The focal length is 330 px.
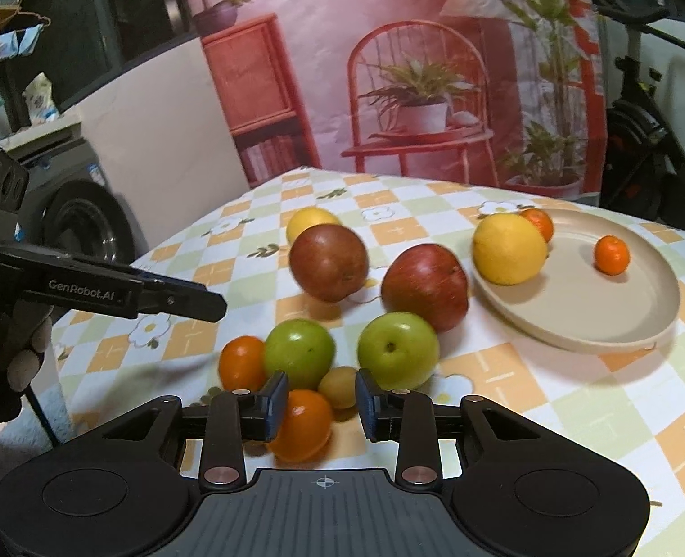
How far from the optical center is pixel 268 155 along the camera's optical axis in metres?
0.870

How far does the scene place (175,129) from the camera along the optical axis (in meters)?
1.063

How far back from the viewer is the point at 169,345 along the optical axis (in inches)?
11.12

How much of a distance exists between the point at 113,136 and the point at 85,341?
111.7 cm

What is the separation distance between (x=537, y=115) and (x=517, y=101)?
9.0cm

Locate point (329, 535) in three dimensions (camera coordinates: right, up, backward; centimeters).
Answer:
(-0.1, -3.8, -3.9)

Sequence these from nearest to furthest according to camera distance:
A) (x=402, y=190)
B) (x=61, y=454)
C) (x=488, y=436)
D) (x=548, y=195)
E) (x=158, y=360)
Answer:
(x=61, y=454), (x=488, y=436), (x=158, y=360), (x=402, y=190), (x=548, y=195)

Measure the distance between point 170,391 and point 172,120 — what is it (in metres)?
1.170

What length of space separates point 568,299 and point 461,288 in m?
0.104

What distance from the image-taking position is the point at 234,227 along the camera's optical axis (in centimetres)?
49.2

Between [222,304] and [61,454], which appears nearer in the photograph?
[61,454]

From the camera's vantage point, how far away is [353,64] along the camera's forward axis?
75.8 cm

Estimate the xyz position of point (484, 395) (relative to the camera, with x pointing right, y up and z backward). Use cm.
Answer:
(8.7, -6.9, -18.2)

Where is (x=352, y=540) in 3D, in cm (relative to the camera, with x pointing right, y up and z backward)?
(0.2, -3.8, -3.8)

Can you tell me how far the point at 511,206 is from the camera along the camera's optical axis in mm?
381

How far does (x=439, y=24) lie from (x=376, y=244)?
30.63 inches

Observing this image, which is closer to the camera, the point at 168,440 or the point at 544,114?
the point at 168,440

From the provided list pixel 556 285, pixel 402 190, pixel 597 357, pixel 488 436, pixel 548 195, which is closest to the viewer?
pixel 488 436

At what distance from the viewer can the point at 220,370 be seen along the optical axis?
20.8cm

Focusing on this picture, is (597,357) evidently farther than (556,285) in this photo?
No

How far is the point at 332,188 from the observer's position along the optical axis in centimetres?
54.1

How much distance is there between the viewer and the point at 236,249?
1.385ft

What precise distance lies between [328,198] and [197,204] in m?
0.932
